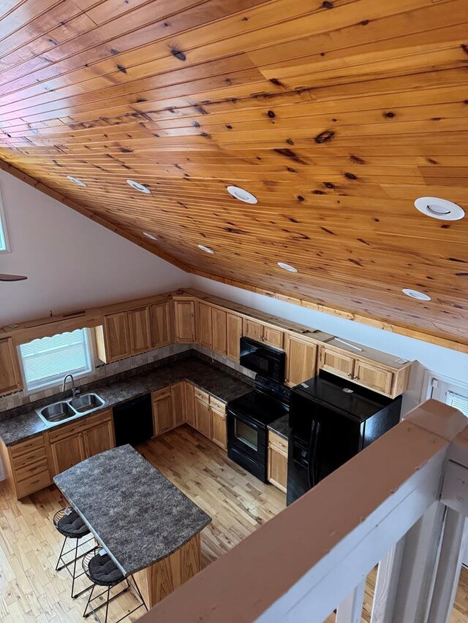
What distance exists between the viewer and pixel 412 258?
7.15 feet

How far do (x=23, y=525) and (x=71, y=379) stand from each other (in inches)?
68.4

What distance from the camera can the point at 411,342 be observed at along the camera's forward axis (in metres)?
4.12

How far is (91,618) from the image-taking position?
3730mm

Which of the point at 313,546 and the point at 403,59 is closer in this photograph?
the point at 313,546

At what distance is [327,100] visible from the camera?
3.96 feet

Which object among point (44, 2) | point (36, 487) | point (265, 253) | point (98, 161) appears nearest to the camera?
point (44, 2)

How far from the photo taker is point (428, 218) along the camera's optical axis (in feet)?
5.46

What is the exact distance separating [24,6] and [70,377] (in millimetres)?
4905

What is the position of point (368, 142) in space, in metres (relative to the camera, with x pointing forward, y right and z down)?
(1.32, 0.42, -0.53)

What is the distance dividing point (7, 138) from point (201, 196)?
1887mm

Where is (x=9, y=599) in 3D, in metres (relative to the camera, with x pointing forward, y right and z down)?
(3.90, -2.06, 2.65)

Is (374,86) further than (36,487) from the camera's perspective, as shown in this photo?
No

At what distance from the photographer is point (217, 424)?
18.9 feet

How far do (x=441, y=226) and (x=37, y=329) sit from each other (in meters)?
4.62

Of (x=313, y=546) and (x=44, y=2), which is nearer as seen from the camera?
(x=313, y=546)

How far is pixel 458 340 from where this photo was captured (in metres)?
3.71

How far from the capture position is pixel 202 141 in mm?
1825

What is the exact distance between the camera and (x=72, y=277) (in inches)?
218

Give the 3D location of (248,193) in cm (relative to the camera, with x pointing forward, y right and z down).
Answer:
(225, 8, -63)

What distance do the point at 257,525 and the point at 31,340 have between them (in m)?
3.33

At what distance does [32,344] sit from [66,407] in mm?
934

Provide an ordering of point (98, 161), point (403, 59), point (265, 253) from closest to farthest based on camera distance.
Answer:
point (403, 59)
point (98, 161)
point (265, 253)
